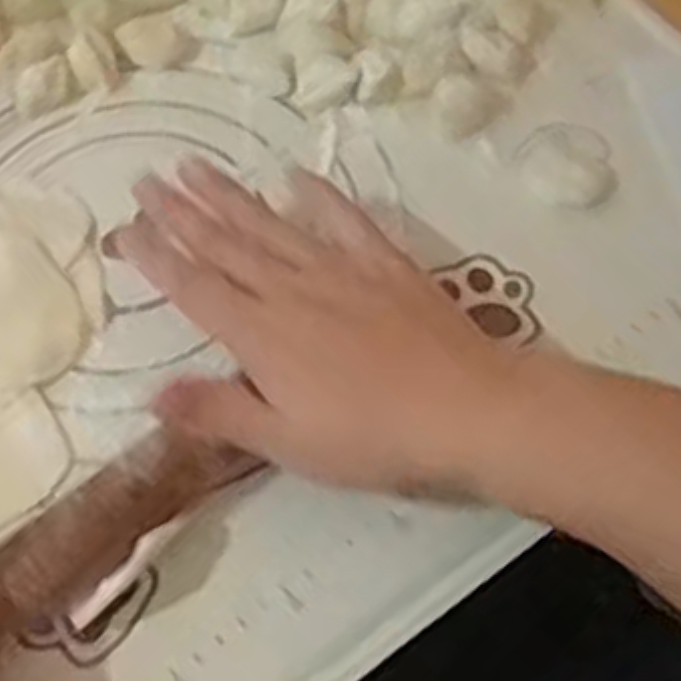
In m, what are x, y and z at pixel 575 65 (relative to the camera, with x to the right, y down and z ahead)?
(0.108, -0.126, 0.566)

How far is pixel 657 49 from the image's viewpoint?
0.57 meters

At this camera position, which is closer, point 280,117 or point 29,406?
point 29,406

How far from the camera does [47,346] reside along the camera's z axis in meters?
0.50

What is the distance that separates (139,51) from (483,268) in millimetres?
194

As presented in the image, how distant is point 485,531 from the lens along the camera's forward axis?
0.45 metres

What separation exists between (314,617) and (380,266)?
128 mm

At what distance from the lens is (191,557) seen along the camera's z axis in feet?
1.51

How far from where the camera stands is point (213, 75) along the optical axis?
1.877ft

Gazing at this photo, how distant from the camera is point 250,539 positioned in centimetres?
46.1

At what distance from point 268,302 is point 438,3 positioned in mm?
195

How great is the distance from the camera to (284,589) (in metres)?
0.45

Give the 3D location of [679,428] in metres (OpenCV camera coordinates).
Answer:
(0.106, 0.027, 0.391)

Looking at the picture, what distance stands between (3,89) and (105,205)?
8.4 cm

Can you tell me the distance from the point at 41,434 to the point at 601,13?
1.042ft

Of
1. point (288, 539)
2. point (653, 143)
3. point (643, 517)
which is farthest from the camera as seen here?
point (653, 143)

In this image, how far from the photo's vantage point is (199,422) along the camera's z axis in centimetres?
43.6

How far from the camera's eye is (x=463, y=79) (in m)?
0.55

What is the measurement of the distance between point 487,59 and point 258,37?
0.11 m

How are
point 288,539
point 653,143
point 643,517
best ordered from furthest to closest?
point 653,143
point 288,539
point 643,517

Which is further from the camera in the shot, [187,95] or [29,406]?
[187,95]

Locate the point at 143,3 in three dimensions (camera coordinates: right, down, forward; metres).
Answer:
(-0.093, -0.159, 0.578)
